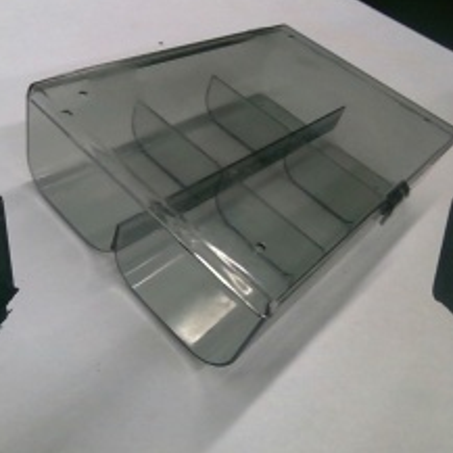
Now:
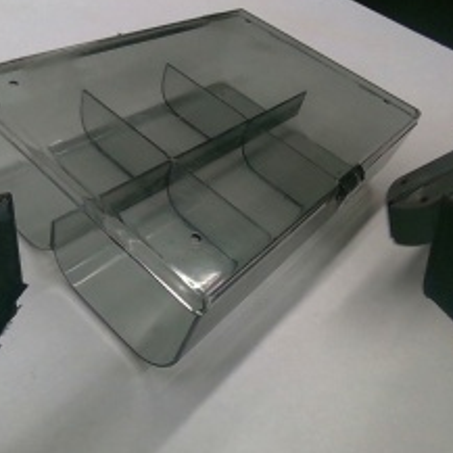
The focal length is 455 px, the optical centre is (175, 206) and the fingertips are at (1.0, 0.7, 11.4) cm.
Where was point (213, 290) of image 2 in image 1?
[279, 295]
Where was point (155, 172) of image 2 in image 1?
[207, 181]
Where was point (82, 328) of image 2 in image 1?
[139, 327]
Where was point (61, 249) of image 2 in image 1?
[122, 251]
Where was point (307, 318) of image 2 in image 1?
[350, 325]
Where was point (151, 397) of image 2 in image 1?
[205, 395]
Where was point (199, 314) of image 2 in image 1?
[264, 317]
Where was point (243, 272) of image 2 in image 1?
[304, 279]
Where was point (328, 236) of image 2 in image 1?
[367, 248]
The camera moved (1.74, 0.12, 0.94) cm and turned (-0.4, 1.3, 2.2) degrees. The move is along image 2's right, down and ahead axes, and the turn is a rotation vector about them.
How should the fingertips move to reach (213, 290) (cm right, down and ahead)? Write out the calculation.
Match in image 1: (279, 295)
Lens distortion: small
Without the rotation = (279, 295) rotated by (0.4, -1.3, -2.2) degrees = (271, 287)
Shift in x = 271 - 213 = 58 px
Pixels from centre = 271 - 175 = 96 px
Depth = (focal length × move right - pixels from centre × move ahead) / shift = (455 × 1.74 - 96 × 0.94) / 58 = (791.7 - 90.24) / 58 = 701.46 / 58 = 12.1 cm
Right of the camera = (x - centre x) × depth / focal length = (213 - 175) × 12.1 / 455 = 1.0 cm
Down from the camera = (y - centre y) × depth / focal length = (290 - 206) × 12.1 / 455 = 2.2 cm
Offset = (right, down, depth) - fingertips = (1.0, 2.2, 12.1) - (1.0, 0.7, 11.4) = (0.0, 1.5, 0.7) cm
Between the fingers? maybe
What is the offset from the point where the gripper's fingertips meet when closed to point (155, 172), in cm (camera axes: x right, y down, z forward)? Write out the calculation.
Match in image 1: (207, 181)
Lens distortion: small
Without the rotation = (207, 181) rotated by (0.4, -1.3, -2.2) degrees = (196, 177)
Shift in x = 196 - 155 = 41 px
Pixels from centre = 196 - 175 = 21 px
Depth = (focal length × move right - pixels from centre × move ahead) / shift = (455 × 1.74 - 21 × 0.94) / 41 = (791.7 - 19.74) / 41 = 771.96 / 41 = 18.8 cm
Right of the camera = (x - centre x) × depth / focal length = (155 - 175) × 18.8 / 455 = -0.8 cm
Down from the camera = (y - centre y) × depth / focal length = (172 - 206) × 18.8 / 455 = -1.4 cm
Offset = (right, down, depth) - fingertips = (-0.8, -1.4, 18.8) - (1.0, 0.7, 11.4) = (-1.8, -2.1, 7.4) cm
Between the fingers? no
